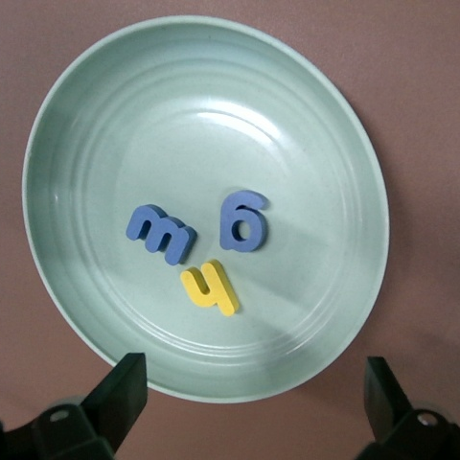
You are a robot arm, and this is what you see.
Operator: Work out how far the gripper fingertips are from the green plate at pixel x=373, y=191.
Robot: Approximately 9.7 centimeters
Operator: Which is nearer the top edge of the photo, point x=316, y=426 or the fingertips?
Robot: The fingertips
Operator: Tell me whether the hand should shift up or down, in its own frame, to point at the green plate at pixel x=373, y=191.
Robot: Up
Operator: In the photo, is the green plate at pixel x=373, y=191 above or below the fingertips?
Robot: Above
